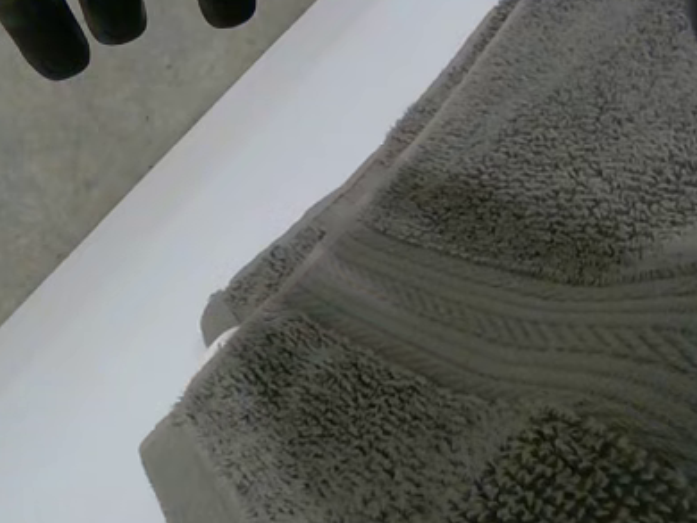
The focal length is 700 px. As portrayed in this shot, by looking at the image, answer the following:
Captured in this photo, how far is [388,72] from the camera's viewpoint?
375mm

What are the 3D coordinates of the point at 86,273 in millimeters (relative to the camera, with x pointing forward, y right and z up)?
(522, -197, -9)

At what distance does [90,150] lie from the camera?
0.579 metres

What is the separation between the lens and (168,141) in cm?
60.3

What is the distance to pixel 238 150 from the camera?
46.7 cm

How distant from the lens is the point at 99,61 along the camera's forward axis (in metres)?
0.565

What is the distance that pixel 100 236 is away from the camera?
22.22 inches

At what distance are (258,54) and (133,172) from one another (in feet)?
0.497

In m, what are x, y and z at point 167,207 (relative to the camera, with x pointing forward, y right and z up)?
(0.498, -0.130, 0.039)

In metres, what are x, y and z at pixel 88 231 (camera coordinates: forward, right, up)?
(0.593, -0.223, 0.026)

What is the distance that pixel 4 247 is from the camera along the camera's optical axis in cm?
57.1

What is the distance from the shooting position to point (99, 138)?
57.9 cm

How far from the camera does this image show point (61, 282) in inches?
21.67
